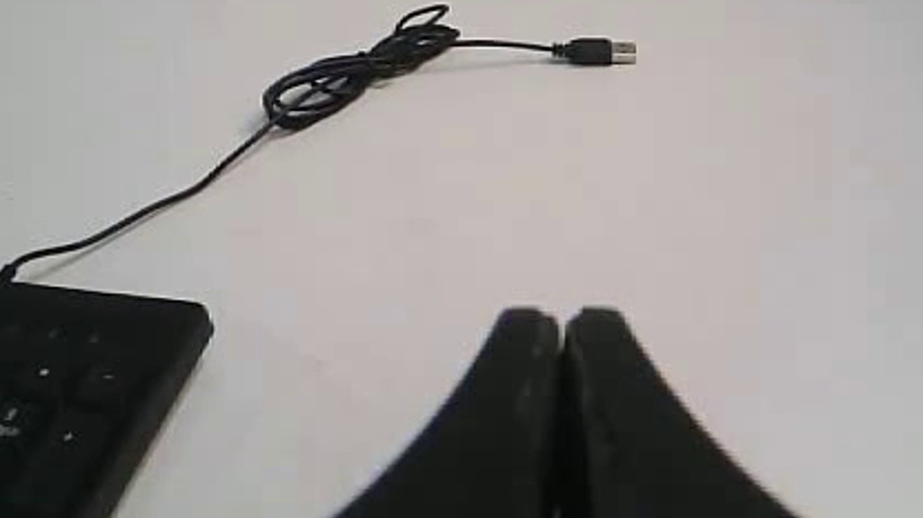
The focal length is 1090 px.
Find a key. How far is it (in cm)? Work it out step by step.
Pixel: (65, 459)
Opposite edges: (30, 515), (90, 416)
Size in the image = sqrt((90 - 30)**2 + (515 - 416)**2) = 116 px
Real size ~ 3.2 cm
Depth = focal length * real size / size in the image = 1090 * 3.2 / 116 = 30.1 cm
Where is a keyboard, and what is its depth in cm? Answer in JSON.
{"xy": [1, 405], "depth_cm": 32.5}
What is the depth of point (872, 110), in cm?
49.9
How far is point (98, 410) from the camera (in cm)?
32.4
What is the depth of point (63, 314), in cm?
35.8
